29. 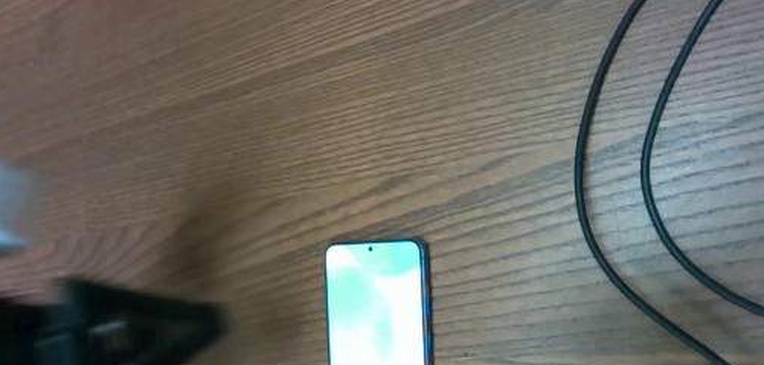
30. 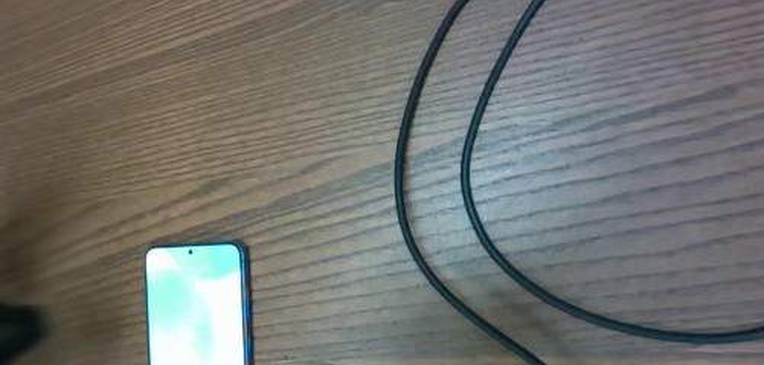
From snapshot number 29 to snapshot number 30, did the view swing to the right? yes
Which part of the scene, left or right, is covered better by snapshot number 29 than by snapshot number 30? left
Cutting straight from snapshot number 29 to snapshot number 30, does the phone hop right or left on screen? left
